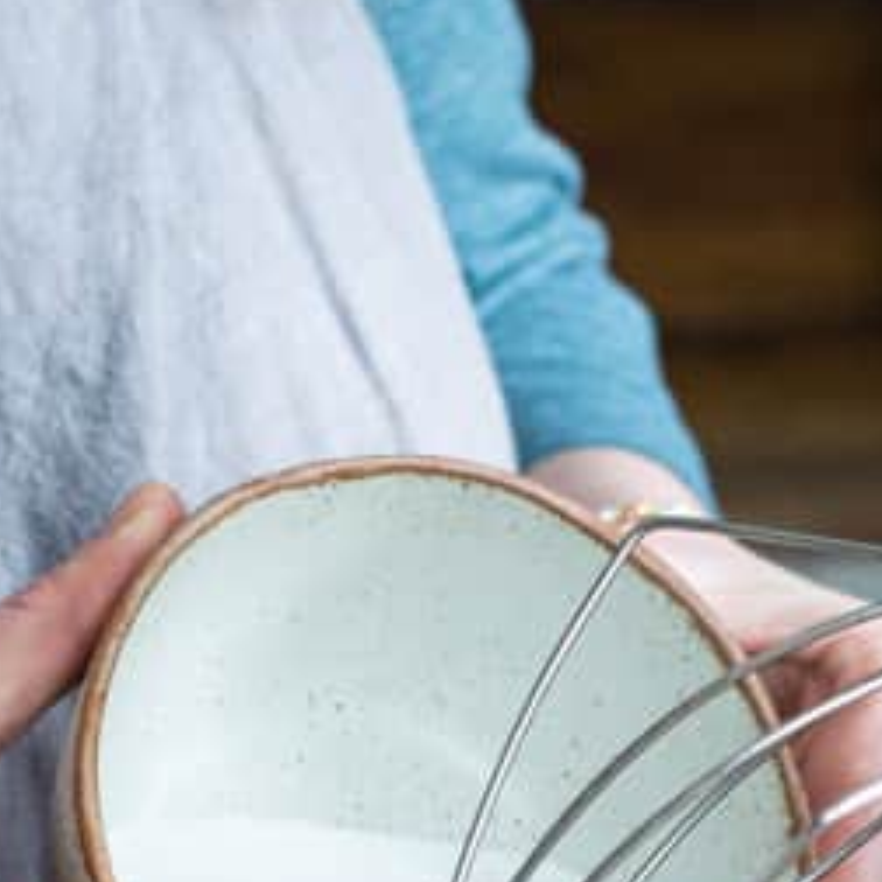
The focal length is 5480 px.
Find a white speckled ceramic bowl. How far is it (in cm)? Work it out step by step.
Location: (393, 733)
Endpoints: (78, 712), (785, 768)
Apparent size = √((785 − 78)² + (768 − 712)²) = 709 px
Actual size ≈ 12.5 cm
Distance from the camera = focal length × actual size ÷ apparent size = 5480 × 12.5 ÷ 709 = 96.6 cm
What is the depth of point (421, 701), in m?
0.98
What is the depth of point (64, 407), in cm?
102.2
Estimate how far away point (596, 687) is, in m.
0.97
